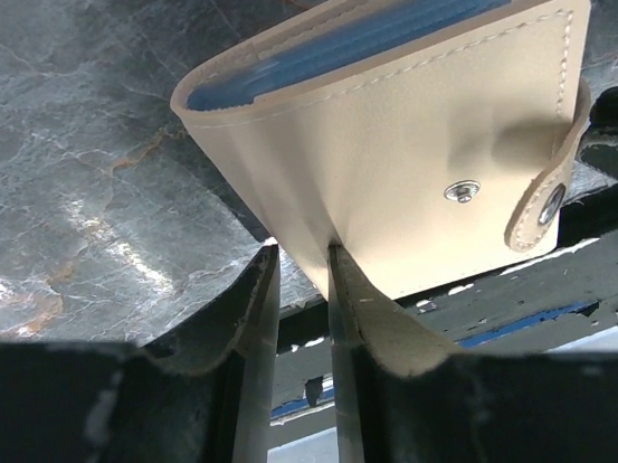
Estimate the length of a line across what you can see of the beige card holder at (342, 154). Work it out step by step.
Physical span ≈ 7.7 cm
Edge pixels: (255, 214), (581, 57)
Span in the image = √((581 - 255)² + (214 - 57)²) = 362 px
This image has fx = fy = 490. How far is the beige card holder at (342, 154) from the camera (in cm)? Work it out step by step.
Depth = focal length × physical span / span in the image = 490 × 7.7 / 362 = 10.4 cm
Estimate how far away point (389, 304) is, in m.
0.10
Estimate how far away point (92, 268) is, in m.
0.14
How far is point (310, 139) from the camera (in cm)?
9.6
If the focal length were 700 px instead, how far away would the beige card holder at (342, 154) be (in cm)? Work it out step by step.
Depth = focal length × physical span / span in the image = 700 × 7.7 / 362 = 14.9 cm
